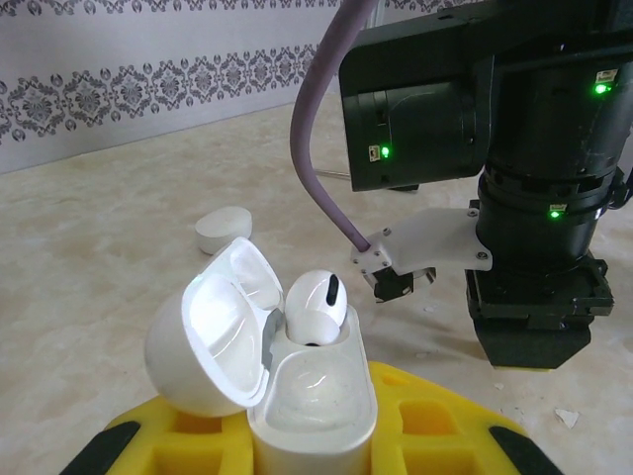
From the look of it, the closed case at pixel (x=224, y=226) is 14.4 inches from the camera.
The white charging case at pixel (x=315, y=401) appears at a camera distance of 2.6 inches.
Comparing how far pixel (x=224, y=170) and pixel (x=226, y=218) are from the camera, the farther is pixel (x=224, y=170).
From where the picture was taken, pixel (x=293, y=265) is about 14.3 inches away.
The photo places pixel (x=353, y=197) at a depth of 18.8 inches.
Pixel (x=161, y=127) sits 23.8 inches from the camera.
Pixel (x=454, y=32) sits 5.7 inches from the camera.
